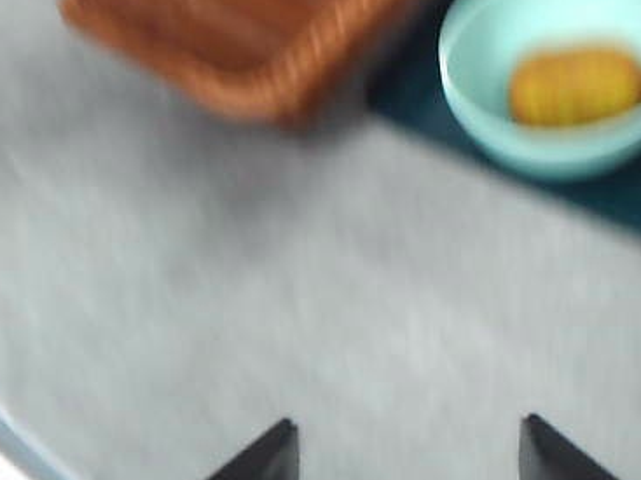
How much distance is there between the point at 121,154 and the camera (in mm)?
506

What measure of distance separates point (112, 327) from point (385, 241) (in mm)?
157

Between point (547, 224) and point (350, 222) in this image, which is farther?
point (350, 222)

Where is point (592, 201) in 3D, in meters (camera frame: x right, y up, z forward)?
(0.137, 0.020, 0.385)

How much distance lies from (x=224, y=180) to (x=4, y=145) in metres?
0.166

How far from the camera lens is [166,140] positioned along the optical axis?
1.642 feet

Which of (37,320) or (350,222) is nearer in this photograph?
(350,222)

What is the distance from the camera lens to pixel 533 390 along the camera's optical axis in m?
0.353

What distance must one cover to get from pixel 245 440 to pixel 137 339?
9.0 centimetres

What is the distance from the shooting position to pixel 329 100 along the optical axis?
476 millimetres

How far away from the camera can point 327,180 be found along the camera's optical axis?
0.449m

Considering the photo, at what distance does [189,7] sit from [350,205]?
20.3 centimetres

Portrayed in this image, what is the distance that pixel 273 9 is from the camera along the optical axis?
52.3cm

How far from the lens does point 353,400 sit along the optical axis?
37.9 cm

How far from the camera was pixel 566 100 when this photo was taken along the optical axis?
1.219 ft

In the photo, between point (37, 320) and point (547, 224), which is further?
point (37, 320)

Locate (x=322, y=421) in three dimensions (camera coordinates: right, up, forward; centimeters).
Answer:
(0.1, -8.7, 37.9)

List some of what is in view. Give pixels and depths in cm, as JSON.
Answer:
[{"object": "golden fruit", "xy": [580, 86], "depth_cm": 36.9}]
